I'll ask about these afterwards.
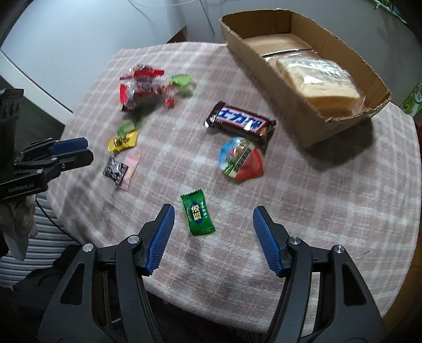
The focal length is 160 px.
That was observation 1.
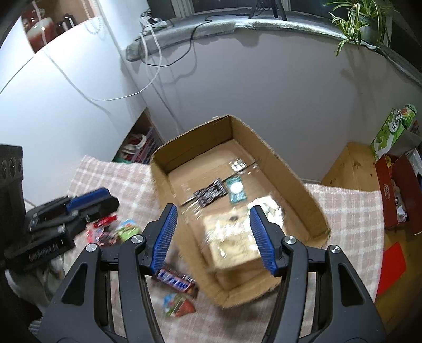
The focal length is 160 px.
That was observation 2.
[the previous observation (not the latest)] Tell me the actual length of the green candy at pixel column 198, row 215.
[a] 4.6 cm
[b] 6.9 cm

a

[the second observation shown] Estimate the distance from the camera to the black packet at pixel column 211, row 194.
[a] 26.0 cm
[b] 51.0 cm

a

